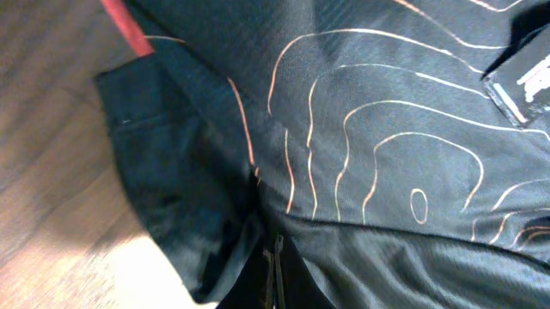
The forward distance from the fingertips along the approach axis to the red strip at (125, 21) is 0.020 m.
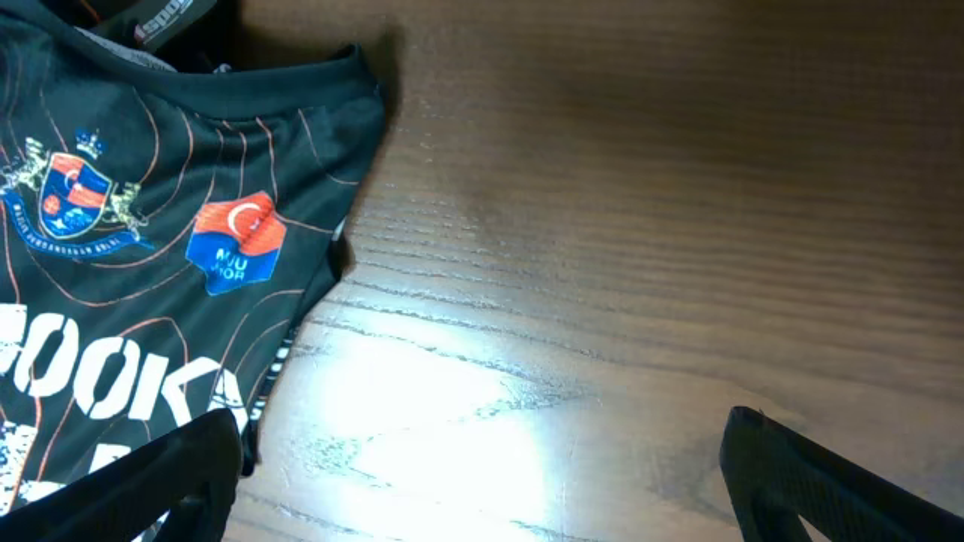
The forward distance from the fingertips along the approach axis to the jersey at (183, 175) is 0.093 m.
